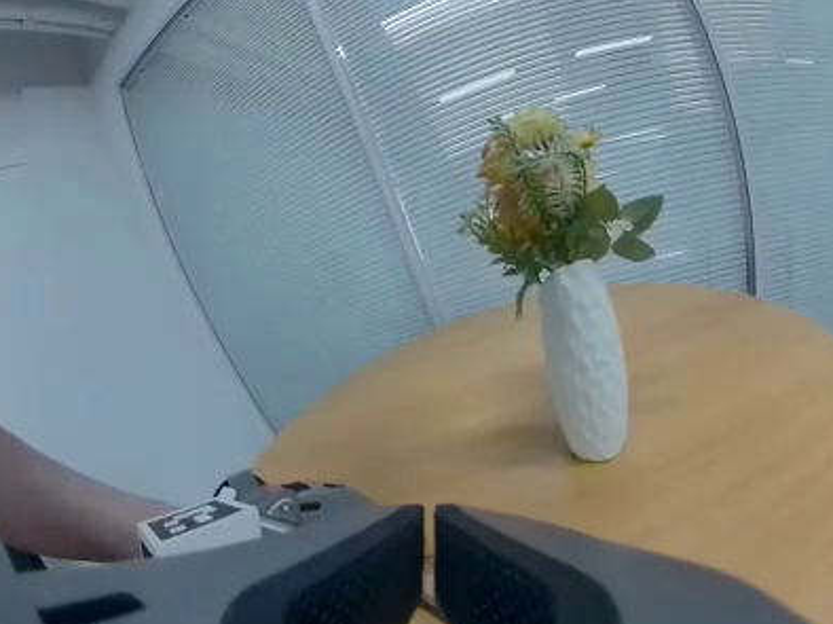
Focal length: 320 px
Tell me if the vase at pixel (586,364) is wider than 36 millimetres.
Answer:
Yes.
